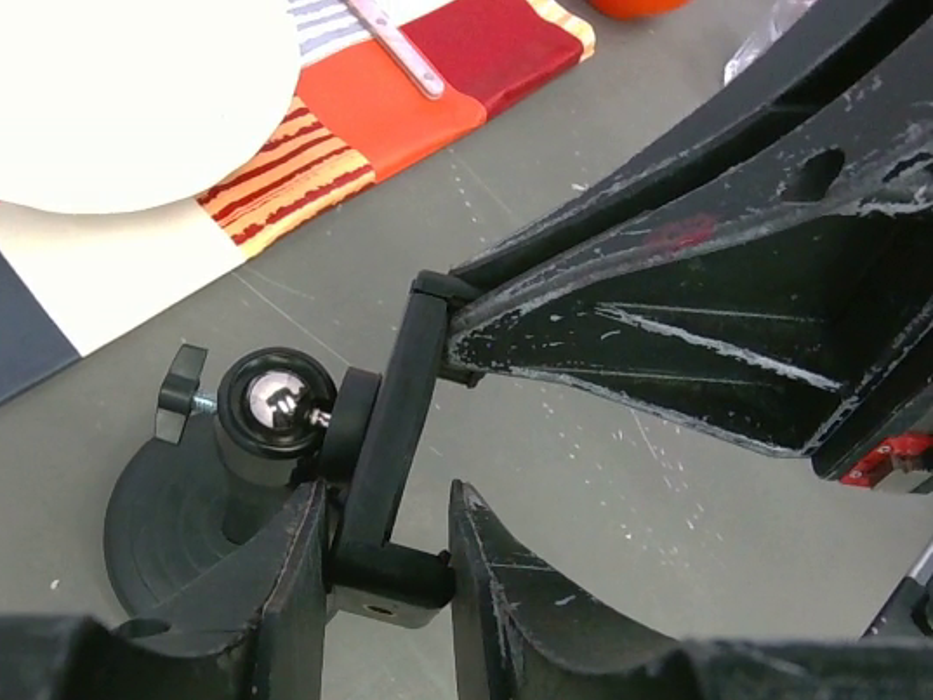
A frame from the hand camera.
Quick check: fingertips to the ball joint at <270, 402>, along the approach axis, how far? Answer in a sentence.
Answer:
Along where the gripper points, the separation between its tips and the ball joint at <270, 402> is 1.6 centimeters.
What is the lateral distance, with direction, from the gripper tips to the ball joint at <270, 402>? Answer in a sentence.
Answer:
Compared with the fingertips, the ball joint at <270, 402> sits off to the side by 2.6 centimeters left.
